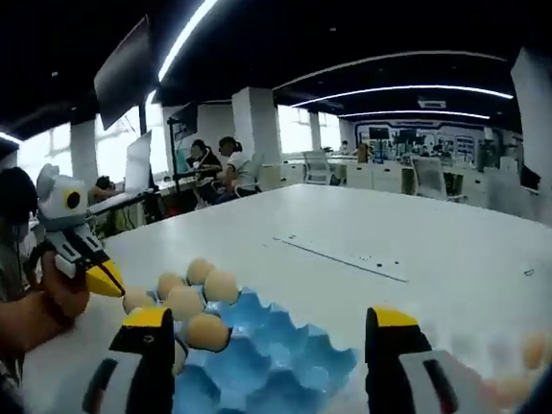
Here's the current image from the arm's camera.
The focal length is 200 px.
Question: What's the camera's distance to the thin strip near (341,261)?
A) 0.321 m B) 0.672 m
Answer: A

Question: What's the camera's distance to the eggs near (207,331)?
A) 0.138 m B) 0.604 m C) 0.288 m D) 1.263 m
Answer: A

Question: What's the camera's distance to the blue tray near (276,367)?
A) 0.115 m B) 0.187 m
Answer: A

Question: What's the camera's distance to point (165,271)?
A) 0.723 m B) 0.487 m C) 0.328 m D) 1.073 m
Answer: C

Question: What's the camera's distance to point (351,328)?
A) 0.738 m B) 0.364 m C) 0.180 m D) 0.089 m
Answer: C

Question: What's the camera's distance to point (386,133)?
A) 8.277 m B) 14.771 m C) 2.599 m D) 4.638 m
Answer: D

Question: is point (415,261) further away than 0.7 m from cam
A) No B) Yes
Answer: A

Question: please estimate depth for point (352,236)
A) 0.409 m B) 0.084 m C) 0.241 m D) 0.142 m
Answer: A

